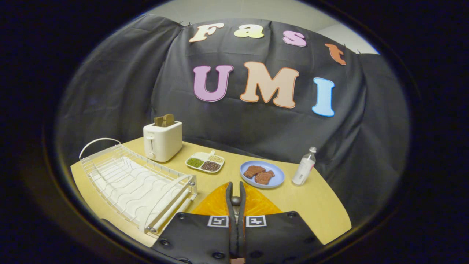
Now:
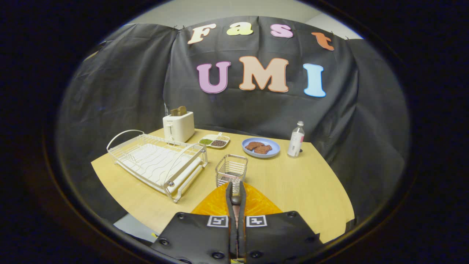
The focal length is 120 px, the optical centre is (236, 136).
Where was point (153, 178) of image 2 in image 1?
[129, 214]
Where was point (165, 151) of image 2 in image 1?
[143, 172]
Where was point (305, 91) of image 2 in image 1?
[313, 108]
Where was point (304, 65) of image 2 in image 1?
[314, 79]
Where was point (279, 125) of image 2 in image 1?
[281, 145]
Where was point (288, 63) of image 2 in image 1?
[298, 75]
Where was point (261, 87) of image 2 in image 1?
[266, 100]
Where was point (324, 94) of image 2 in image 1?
[332, 113]
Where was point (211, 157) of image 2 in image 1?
[202, 186]
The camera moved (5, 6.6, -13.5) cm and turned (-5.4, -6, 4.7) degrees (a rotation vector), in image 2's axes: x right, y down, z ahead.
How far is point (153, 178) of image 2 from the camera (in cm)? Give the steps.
In image 1: (129, 214)
Lens distortion: too large to triangulate
Depth ≈ 32.6 cm
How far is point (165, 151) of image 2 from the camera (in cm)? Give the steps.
In image 1: (143, 172)
Lens distortion: too large to triangulate
Depth ≈ 51.5 cm
